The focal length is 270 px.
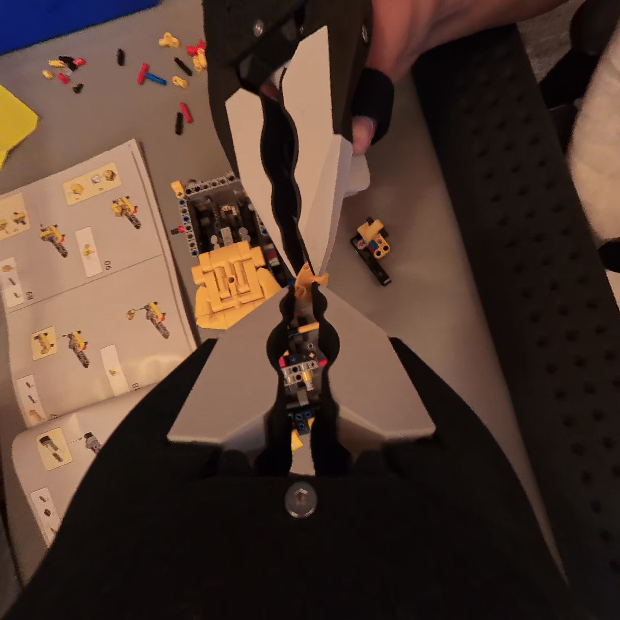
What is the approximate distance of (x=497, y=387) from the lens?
0.24 meters

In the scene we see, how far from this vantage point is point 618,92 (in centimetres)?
22.9

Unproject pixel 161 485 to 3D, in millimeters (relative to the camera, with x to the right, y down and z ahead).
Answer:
(-30, 36, 54)

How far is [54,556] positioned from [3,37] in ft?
1.73

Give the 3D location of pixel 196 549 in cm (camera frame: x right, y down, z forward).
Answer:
(-1.9, 3.9, 4.3)

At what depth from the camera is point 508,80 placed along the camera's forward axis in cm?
24.8

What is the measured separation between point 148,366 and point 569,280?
0.39m

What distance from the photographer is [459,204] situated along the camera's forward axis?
25.1cm

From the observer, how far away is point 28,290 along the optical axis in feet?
0.93

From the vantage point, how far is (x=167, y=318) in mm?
266

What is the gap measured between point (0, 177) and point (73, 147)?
0.09 m

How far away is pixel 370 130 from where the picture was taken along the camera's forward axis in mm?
133

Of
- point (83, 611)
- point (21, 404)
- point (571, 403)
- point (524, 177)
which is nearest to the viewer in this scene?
point (83, 611)

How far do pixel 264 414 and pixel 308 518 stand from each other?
0.086 feet

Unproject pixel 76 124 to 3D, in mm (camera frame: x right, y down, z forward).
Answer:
(-264, -208, 301)

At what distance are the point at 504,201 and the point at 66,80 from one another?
0.48m

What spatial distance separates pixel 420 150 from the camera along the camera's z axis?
0.27 metres

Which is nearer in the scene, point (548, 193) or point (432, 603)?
point (432, 603)

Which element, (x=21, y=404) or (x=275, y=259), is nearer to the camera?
(x=275, y=259)

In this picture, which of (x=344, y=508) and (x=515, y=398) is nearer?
(x=344, y=508)

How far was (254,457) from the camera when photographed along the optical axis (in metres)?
0.07

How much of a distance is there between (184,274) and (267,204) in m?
0.17

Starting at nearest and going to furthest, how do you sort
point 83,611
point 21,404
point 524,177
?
1. point 83,611
2. point 524,177
3. point 21,404
